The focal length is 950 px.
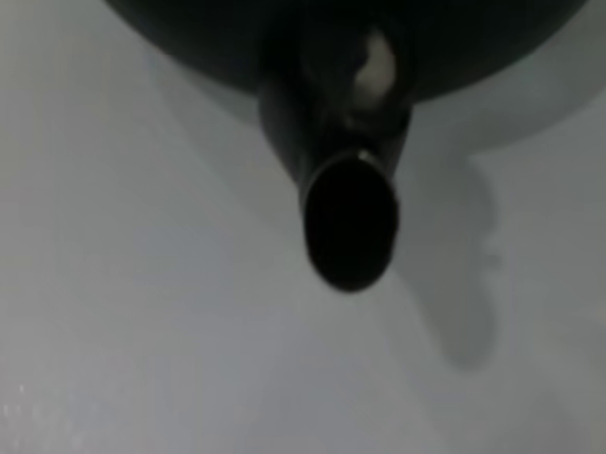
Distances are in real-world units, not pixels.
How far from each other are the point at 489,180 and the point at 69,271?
3.96 inches

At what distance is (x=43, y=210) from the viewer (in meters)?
0.223

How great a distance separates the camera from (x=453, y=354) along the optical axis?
21.6cm

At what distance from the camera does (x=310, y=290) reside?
219mm

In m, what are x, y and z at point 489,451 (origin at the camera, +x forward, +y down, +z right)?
(0.210, 0.050, 0.042)

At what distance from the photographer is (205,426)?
211mm

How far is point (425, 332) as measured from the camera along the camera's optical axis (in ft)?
0.712

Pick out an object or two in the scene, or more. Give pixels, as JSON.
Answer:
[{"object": "spout", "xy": [349, 215]}]

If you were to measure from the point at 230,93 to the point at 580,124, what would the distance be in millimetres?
86

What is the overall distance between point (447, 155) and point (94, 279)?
0.088m

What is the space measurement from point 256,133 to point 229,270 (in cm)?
3.4

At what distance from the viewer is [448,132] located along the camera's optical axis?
23.0cm

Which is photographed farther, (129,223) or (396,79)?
(129,223)

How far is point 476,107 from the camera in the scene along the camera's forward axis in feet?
0.759

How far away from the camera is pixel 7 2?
236 millimetres

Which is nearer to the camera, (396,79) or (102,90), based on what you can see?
(396,79)

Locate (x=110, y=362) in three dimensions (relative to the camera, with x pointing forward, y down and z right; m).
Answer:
(0.214, 0.030, -0.043)
